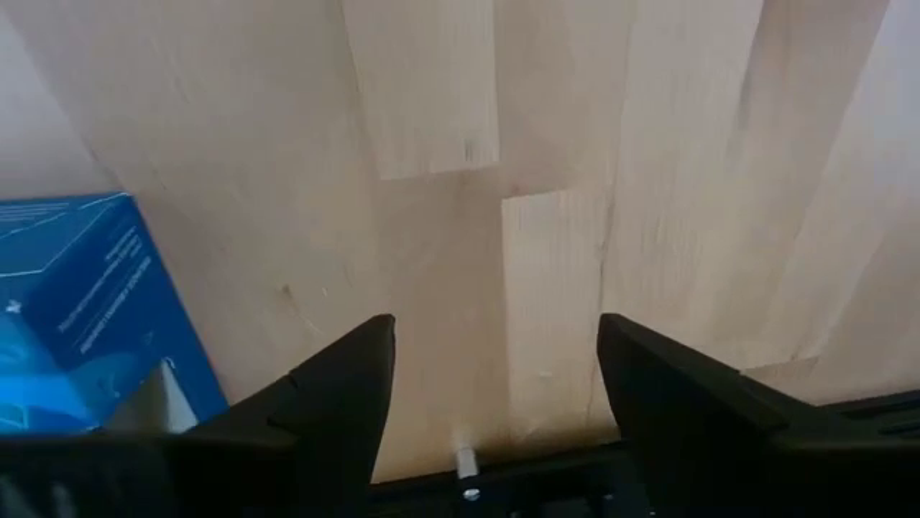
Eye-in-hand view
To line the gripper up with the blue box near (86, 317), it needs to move 124 millimetres to the left.
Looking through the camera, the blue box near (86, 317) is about 140 millimetres away.
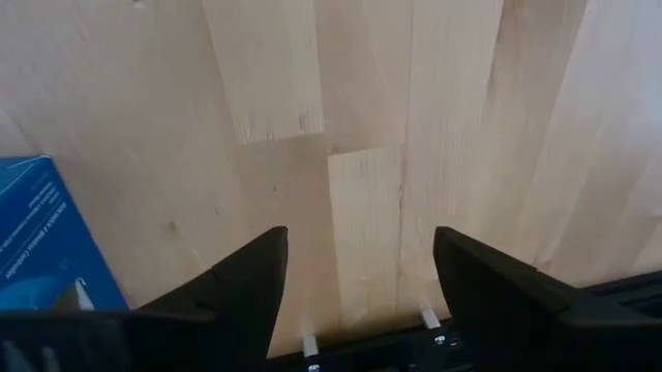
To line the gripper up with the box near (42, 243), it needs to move 141 millimetres to the left.
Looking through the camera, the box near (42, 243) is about 150 millimetres away.
